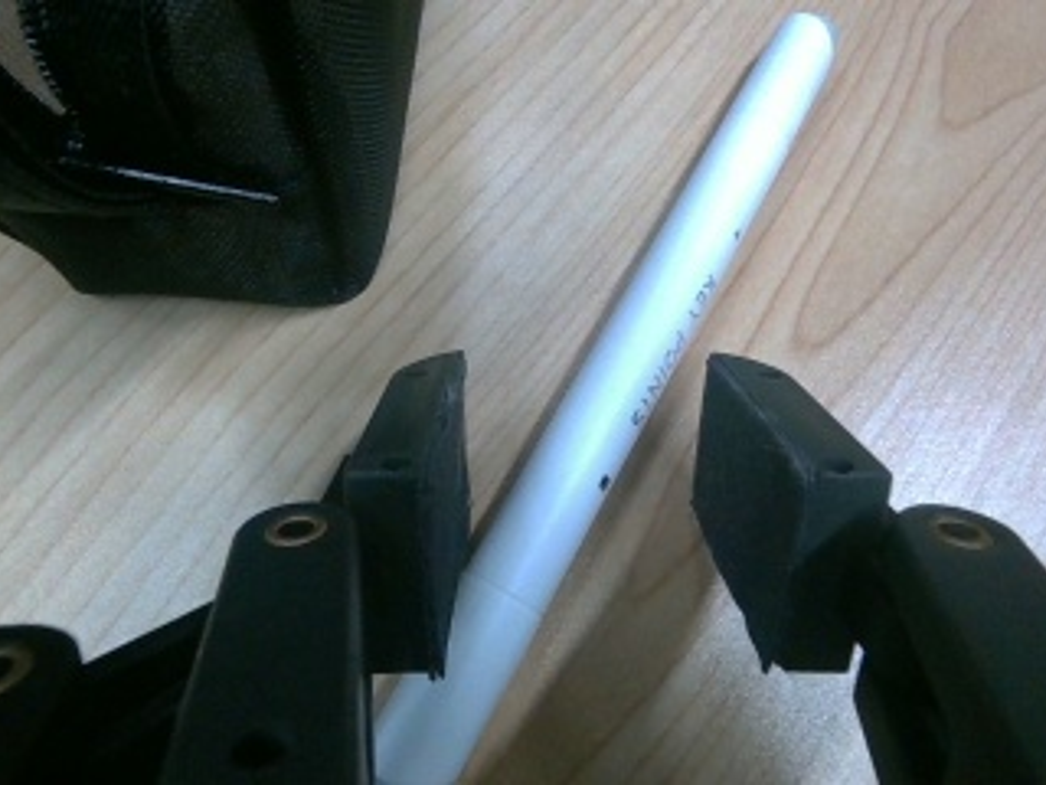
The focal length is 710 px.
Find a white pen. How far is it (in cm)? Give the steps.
Location: (652, 348)
Opposite edges: (571, 384), (646, 424)
Span in pixels = sqrt((646 - 571)^2 + (424 - 384)^2) = 85 px
Real span ≈ 1.3 cm
Depth = focal length * real span / span in pixels = 710 * 1.3 / 85 = 10.9 cm
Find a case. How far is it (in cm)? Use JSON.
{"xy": [158, 148], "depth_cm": 8.2}
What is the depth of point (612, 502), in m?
0.110
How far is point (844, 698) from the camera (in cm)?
9.9
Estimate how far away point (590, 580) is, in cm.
10.6
